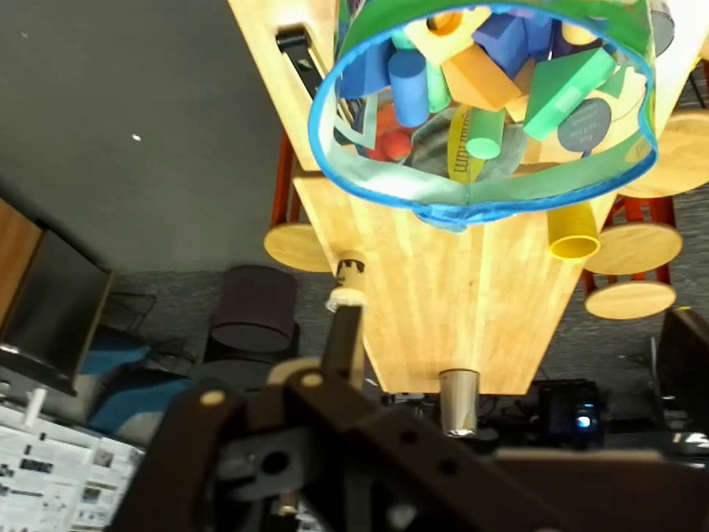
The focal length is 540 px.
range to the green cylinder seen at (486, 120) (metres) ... 0.599
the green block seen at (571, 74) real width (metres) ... 0.060
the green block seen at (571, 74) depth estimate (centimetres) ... 54.2
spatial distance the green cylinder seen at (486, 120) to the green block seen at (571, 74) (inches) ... 4.0
